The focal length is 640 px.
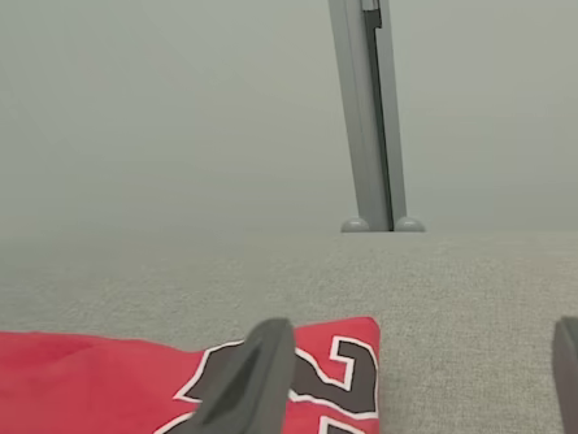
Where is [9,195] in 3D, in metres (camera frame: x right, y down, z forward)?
(-0.376, -0.027, 0.973)

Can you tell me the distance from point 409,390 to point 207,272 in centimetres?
19.8

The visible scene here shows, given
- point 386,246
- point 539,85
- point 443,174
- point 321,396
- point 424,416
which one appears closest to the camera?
point 321,396

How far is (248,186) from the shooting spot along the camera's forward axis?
86.2 cm

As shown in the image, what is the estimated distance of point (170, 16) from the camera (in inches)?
31.76

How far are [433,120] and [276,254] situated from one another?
0.38m

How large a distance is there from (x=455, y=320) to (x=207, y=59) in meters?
0.57

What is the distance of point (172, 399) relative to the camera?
0.24 m

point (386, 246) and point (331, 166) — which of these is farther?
point (331, 166)

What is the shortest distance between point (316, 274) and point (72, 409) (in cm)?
19.3

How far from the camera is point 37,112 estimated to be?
2.976ft

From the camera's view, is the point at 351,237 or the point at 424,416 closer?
the point at 424,416

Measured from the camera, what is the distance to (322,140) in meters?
0.81

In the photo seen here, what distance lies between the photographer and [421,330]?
323 millimetres

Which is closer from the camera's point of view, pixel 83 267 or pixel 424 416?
pixel 424 416

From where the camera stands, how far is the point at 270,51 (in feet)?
2.58

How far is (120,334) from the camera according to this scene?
0.37 meters

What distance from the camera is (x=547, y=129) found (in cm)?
70.9

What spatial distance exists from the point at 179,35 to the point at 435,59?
303 mm

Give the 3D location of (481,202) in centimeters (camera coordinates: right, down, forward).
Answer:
(23.6, -2.1, 77.2)

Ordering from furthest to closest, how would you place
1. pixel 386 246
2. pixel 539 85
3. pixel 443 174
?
pixel 443 174 → pixel 539 85 → pixel 386 246

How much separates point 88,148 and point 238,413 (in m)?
0.86

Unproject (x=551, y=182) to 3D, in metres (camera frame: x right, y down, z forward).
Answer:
(0.310, -0.044, 0.730)
